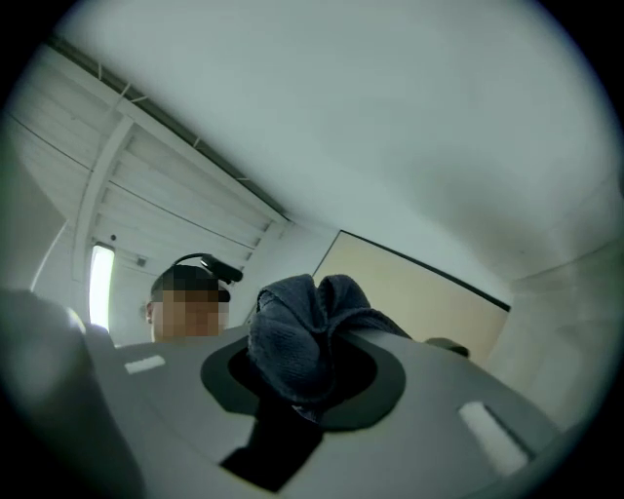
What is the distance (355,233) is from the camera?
1.062 meters

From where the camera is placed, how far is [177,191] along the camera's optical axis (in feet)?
3.548

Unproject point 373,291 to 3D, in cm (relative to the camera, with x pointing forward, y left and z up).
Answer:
(84.9, -39.9, -28.1)

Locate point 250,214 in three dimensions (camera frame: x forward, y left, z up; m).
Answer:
(1.806, 0.763, 0.406)

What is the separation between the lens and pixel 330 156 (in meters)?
0.429

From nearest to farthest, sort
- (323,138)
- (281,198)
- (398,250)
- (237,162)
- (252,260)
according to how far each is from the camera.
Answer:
(323,138)
(398,250)
(237,162)
(281,198)
(252,260)

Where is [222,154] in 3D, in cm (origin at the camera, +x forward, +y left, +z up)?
(102.8, 73.3, 78.0)

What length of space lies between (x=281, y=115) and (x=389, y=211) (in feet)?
1.615

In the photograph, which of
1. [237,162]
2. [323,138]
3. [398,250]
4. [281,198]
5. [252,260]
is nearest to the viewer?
[323,138]

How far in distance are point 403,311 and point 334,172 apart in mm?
787

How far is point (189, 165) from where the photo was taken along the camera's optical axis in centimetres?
104.6

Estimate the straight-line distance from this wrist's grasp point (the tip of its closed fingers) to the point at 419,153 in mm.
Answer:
362

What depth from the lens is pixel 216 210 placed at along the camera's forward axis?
146.4 centimetres

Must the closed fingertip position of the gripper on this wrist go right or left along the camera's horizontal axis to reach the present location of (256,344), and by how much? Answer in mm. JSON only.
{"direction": "left", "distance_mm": 19}

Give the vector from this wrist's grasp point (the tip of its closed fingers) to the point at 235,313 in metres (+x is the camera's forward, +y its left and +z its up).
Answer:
(1.950, 1.148, -0.995)

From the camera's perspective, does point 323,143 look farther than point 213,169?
No

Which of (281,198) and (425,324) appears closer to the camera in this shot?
(425,324)

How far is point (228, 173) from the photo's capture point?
1.265m

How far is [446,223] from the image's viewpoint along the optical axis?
0.353 m

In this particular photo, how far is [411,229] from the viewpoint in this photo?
1.713 feet

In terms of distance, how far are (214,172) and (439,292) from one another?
6.064 ft

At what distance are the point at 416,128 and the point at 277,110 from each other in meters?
0.368

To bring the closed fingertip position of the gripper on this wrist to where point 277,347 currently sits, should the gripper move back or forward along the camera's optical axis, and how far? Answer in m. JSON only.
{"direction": "back", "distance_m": 0.040}

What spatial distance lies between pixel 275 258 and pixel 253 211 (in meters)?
0.705

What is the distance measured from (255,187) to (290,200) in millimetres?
542

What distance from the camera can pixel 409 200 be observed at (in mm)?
391

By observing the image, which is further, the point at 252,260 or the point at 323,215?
the point at 252,260
